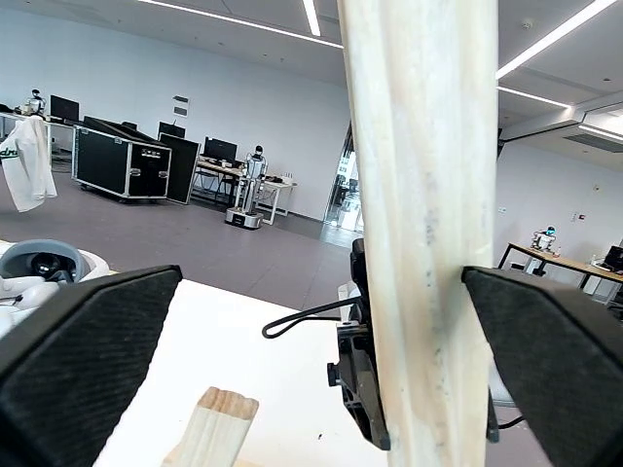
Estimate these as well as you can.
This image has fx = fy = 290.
What is the Euclidean distance between the leg seen at (419, 196) and point (473, 283)? No need to be exact.
around 3cm
Distance between point (66, 437) and point (158, 382) please
No need to be exact.
around 50cm
what depth is the leg seen at (419, 196) at
No need to be exact.
around 9cm
